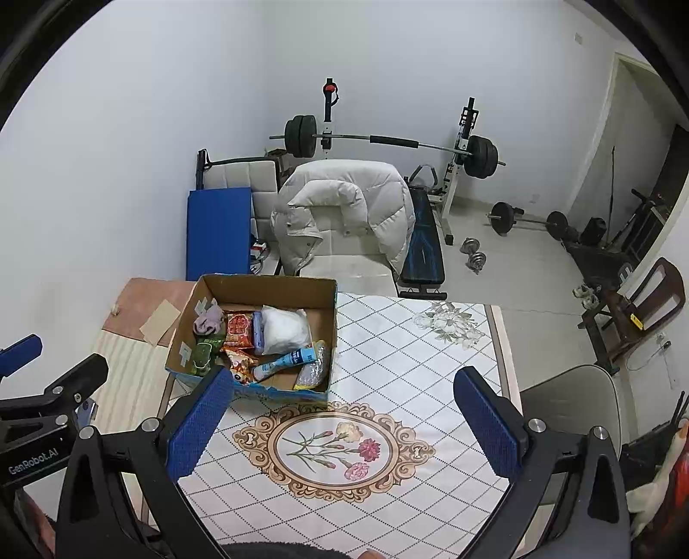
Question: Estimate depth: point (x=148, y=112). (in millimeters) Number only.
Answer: 578

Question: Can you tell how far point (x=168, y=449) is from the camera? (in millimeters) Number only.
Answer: 59

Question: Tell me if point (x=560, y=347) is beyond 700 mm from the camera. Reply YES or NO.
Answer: YES

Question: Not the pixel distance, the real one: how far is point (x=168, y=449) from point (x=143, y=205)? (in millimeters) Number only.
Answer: 981

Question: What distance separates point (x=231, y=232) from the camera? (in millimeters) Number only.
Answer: 1032

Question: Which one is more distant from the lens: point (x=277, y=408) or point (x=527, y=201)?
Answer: point (x=527, y=201)

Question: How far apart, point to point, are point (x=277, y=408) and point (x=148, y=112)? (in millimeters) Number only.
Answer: 1028

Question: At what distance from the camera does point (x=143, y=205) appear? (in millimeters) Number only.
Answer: 706

